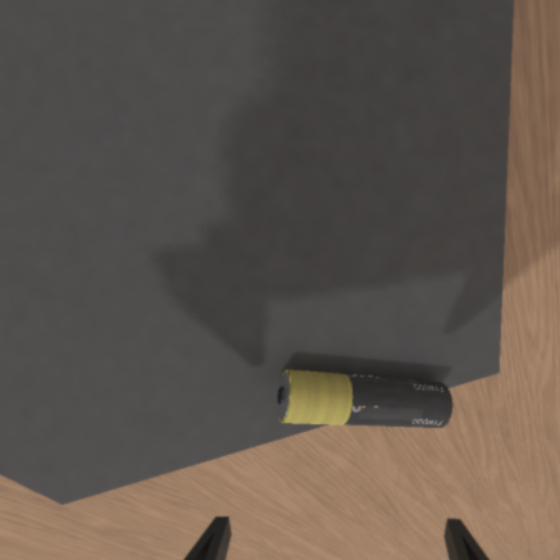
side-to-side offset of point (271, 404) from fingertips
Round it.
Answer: Left: 3 cm.
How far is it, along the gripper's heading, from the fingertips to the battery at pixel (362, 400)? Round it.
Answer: 4 cm.
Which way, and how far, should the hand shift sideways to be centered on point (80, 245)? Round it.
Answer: Left: 6 cm.
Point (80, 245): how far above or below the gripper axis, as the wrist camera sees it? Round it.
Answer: Up: 8 cm.
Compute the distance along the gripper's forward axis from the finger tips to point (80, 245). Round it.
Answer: 2 cm.
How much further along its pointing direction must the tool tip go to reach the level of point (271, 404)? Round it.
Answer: 5 cm.
